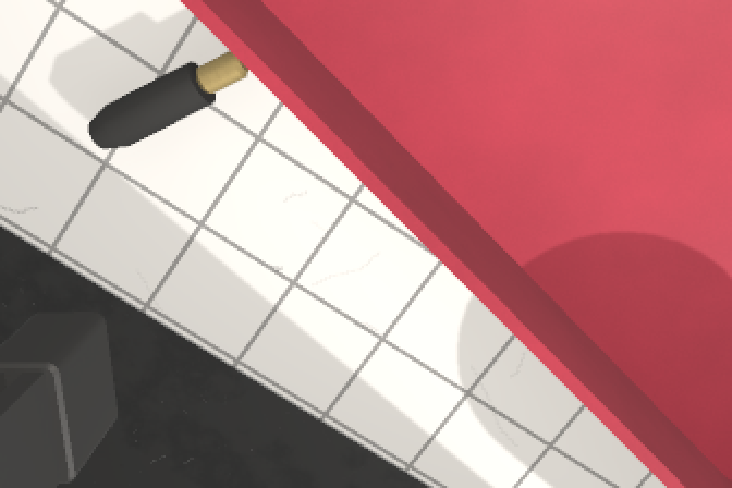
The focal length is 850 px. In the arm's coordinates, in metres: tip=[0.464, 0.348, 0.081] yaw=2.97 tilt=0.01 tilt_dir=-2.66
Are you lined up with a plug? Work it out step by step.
Plug: pixel (164, 101)
Where the gripper would land: (468, 119)
Offset right in the picture ≈ -0.088 m
Offset up in the picture ≈ 0.009 m
Picture right, in the arm's axes = (cos(yaw), sin(yaw)) = (cos(2.97), sin(2.97)) = (-0.985, 0.171)
Picture up, in the arm's axes = (-sin(yaw), cos(yaw)) = (-0.171, -0.985)
Move = offset right × picture right + offset up × picture up = -0.088 × (-0.985, 0.171) + 0.009 × (-0.171, -0.985) = (0.085, -0.024) m
New position = tip + move = (0.464, 0.348) + (0.085, -0.024) = (0.549, 0.324) m
Length of the move = √(0.085² + (-0.024)²) = 0.088 m
Lined up (within 0.02 m)? 0.088 ≥ 0.02, so no
